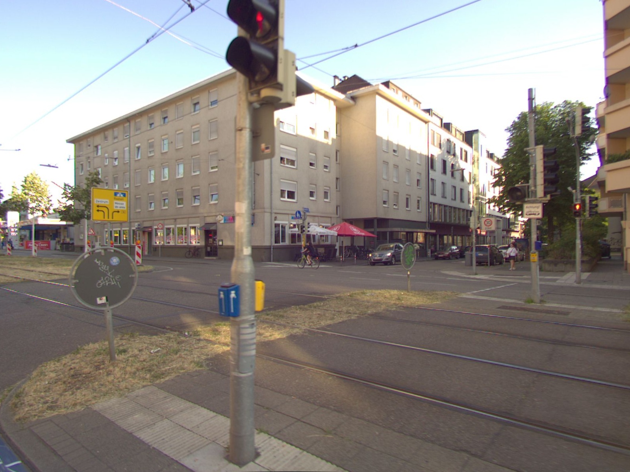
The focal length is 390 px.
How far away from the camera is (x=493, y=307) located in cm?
843

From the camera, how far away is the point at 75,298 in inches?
376

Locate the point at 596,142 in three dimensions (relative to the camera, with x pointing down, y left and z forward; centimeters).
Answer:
(-810, -2498, 3638)

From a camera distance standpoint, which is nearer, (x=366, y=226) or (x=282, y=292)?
(x=282, y=292)

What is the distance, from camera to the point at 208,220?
33522 millimetres

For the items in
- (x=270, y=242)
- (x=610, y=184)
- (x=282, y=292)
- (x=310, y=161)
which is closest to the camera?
(x=282, y=292)

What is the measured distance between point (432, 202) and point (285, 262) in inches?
989

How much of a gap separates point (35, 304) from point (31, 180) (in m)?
28.7

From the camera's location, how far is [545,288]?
47.4ft

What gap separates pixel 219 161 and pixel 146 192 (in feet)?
38.4

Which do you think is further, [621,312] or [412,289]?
[412,289]

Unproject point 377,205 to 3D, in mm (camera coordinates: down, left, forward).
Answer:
(-2762, -5868, 37400)

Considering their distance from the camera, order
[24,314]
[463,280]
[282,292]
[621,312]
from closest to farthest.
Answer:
[24,314] < [621,312] < [282,292] < [463,280]

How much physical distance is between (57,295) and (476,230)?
18138 mm

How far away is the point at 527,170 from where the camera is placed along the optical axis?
37589 mm

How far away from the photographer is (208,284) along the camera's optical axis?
42.8 feet

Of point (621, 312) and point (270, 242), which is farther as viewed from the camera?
point (270, 242)

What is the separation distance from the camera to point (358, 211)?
3843 centimetres

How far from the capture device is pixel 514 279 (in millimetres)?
18150

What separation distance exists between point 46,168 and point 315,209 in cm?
2513

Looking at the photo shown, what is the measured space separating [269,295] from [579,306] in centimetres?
709

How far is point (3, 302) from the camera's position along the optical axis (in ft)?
29.5

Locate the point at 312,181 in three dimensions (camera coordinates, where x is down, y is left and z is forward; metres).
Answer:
(-4.66, 0.21, 34.42)
